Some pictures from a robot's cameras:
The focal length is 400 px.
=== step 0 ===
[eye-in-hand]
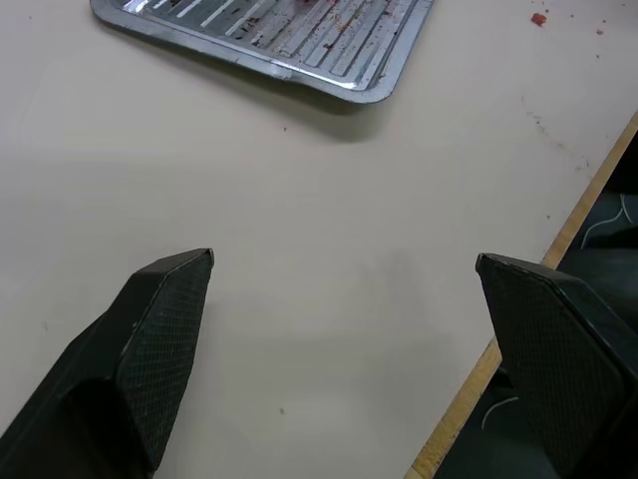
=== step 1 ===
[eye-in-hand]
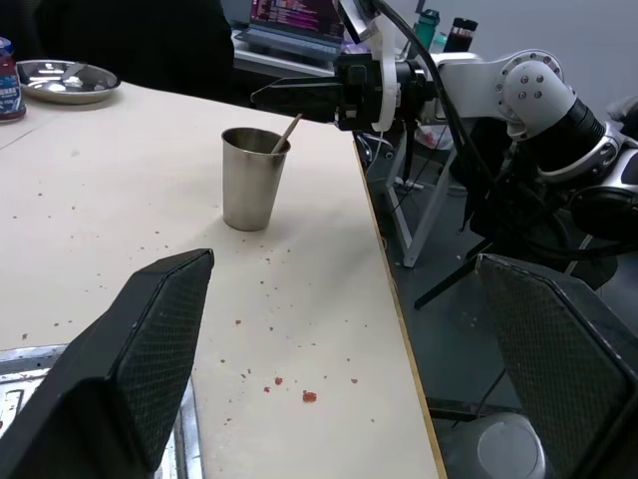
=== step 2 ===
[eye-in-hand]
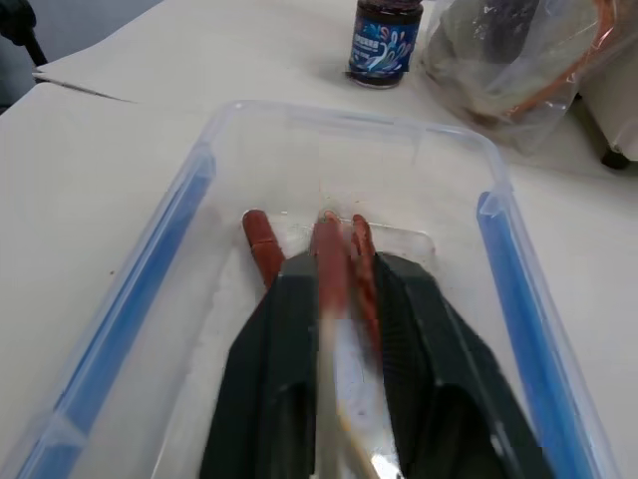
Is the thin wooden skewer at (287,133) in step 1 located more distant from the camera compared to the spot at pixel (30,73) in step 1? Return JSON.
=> {"estimate": false}
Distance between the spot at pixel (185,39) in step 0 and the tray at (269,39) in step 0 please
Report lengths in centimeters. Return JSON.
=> {"estimate_cm": 3.6}
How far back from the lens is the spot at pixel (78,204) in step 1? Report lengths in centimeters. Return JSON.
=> {"estimate_cm": 36.0}
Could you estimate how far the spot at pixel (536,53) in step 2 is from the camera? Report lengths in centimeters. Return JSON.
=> {"estimate_cm": 27.9}
